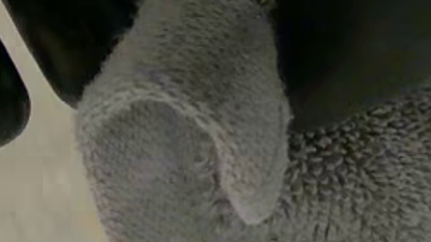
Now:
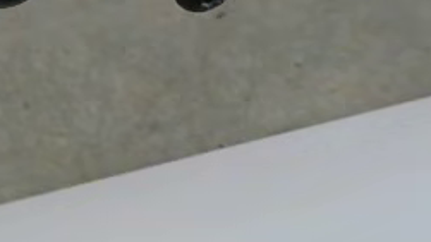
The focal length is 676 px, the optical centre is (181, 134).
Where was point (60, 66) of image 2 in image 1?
out of view
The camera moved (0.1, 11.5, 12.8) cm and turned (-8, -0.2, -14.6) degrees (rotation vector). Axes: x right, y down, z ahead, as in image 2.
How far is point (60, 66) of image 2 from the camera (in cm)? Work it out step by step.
In image 1: out of view, so can't triangulate
Depth by eye ≈ 49.5 cm
